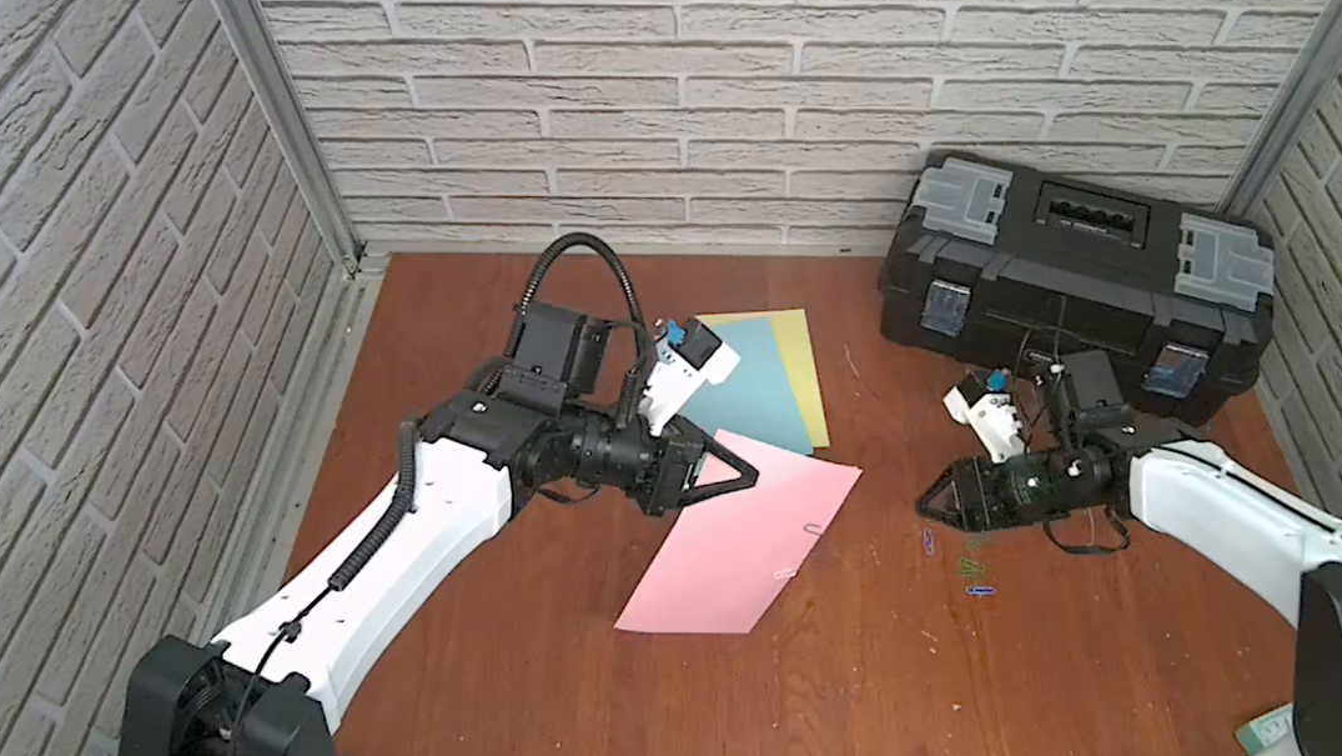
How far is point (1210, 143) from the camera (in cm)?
113.6
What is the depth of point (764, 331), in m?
1.163
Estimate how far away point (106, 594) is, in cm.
79.8
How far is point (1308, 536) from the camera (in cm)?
52.5
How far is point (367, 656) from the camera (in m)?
0.481
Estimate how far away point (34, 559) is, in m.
0.712
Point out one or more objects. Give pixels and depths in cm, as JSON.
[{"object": "black plastic toolbox", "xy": [1185, 293], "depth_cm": 95.2}]
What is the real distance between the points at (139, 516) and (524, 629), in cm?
37.2
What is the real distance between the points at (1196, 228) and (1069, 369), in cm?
38.8
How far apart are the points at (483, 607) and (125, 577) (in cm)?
31.9
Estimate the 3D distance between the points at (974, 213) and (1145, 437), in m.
0.412
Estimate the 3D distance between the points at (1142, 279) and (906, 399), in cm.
29.2
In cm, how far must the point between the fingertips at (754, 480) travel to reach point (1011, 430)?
26.1
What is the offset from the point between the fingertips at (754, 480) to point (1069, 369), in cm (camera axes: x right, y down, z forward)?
26.0, -9.2, 0.2
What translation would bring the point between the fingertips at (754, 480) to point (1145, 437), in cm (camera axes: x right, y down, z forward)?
29.1, -4.2, -7.0
